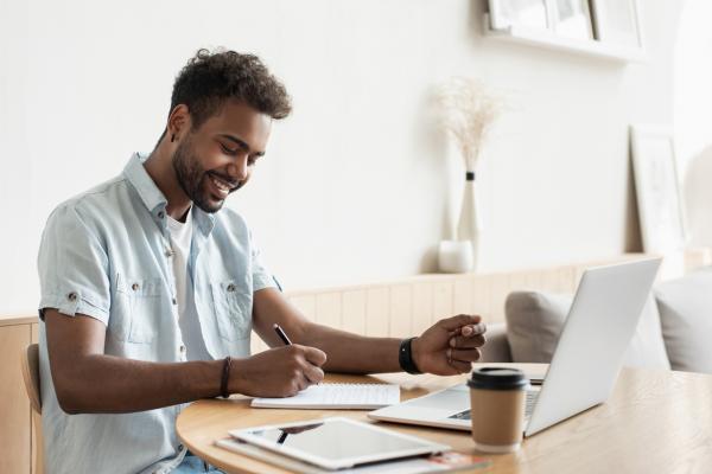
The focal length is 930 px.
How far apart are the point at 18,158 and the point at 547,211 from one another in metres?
2.35

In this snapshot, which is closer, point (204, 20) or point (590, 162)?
point (204, 20)

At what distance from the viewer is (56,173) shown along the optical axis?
221cm

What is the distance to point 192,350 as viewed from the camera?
1858 mm

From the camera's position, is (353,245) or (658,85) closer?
(353,245)

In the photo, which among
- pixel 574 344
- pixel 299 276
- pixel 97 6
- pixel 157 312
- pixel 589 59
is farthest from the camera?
pixel 589 59

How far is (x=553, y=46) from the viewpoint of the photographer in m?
3.72

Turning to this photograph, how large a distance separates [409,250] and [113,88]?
126 cm

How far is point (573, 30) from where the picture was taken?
383 centimetres

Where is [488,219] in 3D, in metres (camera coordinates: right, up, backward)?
(0.50, 0.07, -3.54)

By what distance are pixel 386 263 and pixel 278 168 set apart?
576mm

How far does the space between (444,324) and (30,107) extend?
111 centimetres

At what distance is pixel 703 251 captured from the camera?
467 centimetres

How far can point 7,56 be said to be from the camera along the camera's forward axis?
2.11 meters

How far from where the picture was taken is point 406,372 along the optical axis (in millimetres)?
1803

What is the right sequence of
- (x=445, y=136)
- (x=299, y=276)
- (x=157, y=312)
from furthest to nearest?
(x=445, y=136), (x=299, y=276), (x=157, y=312)

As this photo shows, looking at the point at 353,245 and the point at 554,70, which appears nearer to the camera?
the point at 353,245

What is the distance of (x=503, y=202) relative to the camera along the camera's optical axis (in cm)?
361

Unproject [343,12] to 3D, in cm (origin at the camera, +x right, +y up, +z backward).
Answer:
(-4, 71, -292)

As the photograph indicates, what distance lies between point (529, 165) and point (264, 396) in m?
2.46

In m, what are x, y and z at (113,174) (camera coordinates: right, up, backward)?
(-0.61, 0.16, -2.33)

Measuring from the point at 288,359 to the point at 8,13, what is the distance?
1.15 m

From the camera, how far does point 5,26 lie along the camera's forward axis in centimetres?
210
